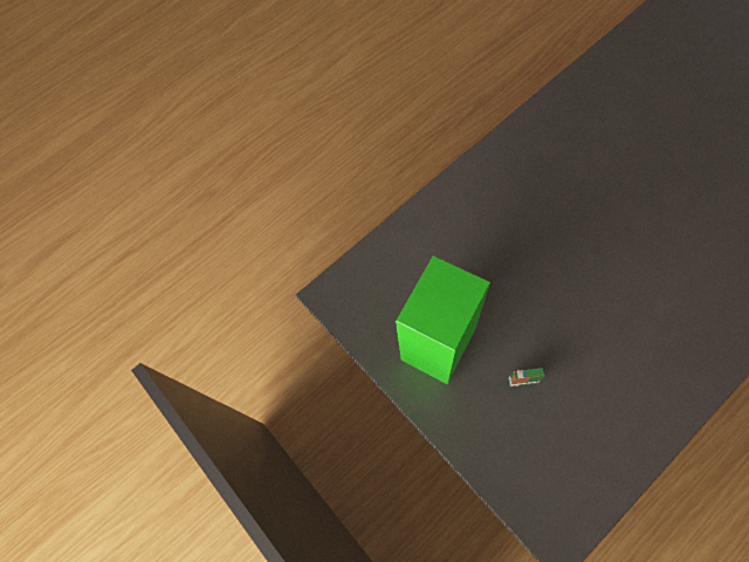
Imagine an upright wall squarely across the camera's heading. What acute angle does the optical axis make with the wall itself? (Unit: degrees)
23°
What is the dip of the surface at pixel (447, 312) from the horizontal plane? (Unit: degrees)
0°
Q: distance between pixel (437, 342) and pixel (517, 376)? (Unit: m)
0.240 meters
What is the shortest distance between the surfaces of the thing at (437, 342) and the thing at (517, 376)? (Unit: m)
0.100 meters
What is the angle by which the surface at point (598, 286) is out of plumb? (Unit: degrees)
90°
